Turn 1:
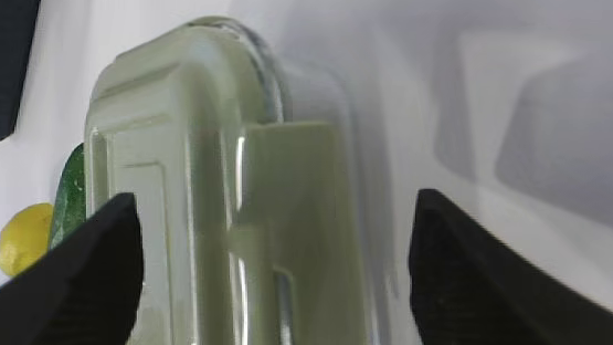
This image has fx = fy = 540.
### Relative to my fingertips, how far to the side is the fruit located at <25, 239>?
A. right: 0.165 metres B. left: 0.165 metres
B

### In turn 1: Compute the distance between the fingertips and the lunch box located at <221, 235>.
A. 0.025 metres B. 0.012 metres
A

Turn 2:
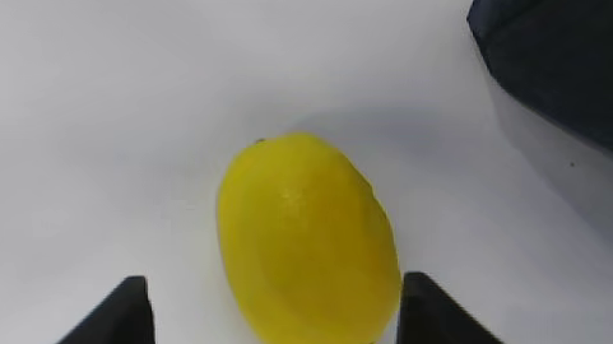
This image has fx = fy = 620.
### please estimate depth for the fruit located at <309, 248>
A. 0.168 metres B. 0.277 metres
A

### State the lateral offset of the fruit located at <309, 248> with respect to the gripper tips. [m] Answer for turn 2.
Right: 0.010 metres.

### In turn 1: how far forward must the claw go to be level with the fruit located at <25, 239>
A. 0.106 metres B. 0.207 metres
B

